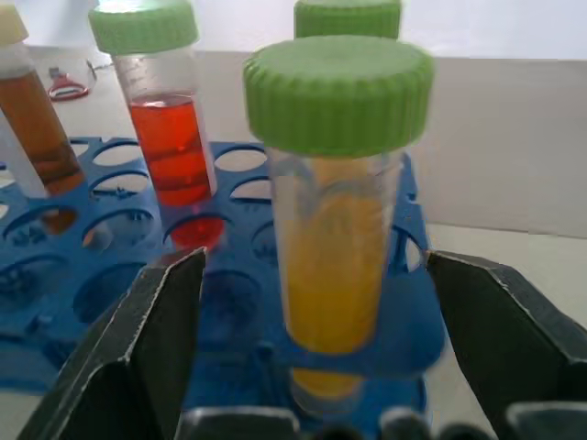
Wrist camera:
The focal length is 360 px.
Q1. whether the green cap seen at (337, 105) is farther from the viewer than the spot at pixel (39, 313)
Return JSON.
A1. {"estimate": false}

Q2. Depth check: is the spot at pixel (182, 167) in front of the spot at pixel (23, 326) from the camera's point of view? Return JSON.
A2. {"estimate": false}

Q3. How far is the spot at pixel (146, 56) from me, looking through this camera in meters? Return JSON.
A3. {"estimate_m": 0.127}

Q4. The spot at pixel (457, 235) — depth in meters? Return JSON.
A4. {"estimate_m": 0.211}

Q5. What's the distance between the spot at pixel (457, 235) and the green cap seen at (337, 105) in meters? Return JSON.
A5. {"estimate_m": 0.178}

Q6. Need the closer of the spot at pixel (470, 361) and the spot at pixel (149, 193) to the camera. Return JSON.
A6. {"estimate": "spot at pixel (470, 361)"}

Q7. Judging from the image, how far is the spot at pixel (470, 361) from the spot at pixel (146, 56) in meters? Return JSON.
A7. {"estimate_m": 0.136}

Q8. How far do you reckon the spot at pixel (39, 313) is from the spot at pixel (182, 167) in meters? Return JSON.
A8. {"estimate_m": 0.073}

